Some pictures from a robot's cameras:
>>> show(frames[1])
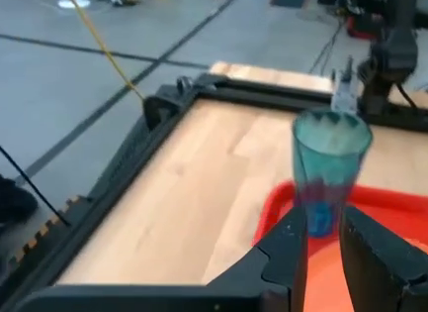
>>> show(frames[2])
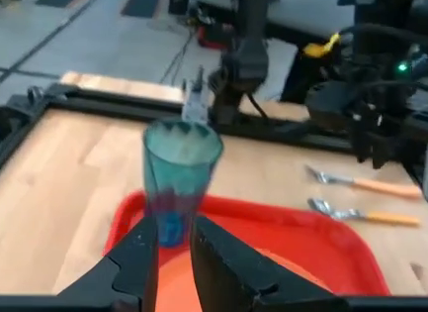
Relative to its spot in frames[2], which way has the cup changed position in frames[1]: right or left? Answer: Right.
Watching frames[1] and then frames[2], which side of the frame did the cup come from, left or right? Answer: Right.
